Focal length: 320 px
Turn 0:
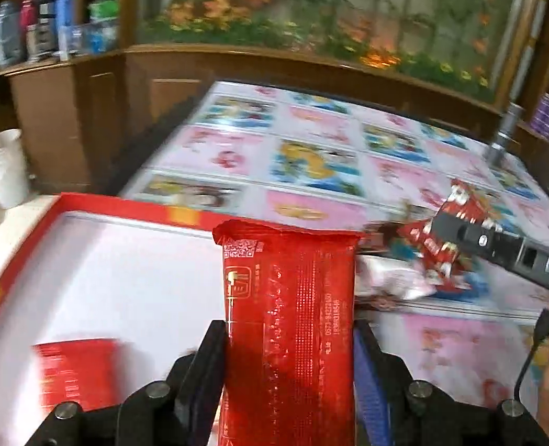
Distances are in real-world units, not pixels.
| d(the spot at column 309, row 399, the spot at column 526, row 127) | 177 cm |
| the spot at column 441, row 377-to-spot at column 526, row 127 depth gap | 101 cm |
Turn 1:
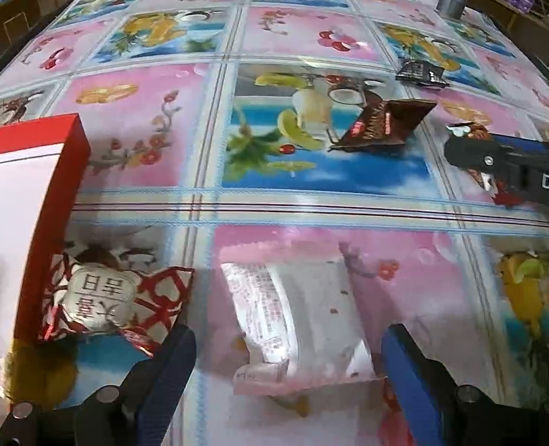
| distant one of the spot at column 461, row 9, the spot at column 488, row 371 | the spot at column 461, row 9 |
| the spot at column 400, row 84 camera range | 23 cm |
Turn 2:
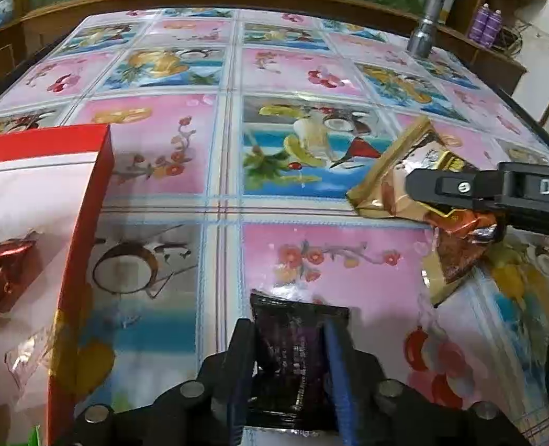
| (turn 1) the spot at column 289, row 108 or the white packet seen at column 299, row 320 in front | the white packet seen at column 299, row 320 |
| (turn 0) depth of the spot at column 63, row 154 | 133 cm |
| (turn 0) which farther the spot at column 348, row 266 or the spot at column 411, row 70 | the spot at column 411, row 70 |
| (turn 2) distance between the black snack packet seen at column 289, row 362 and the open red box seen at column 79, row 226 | 10 cm |
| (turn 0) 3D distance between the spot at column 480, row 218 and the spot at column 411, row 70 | 138 cm |
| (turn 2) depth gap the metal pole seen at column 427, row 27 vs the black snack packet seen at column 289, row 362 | 36 cm |
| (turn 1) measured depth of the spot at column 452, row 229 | 16 cm |
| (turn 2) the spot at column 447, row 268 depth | 15 cm |
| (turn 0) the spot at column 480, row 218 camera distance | 18 cm |
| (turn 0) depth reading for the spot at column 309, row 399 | 10 cm |
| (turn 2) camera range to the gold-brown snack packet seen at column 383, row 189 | 19 cm |
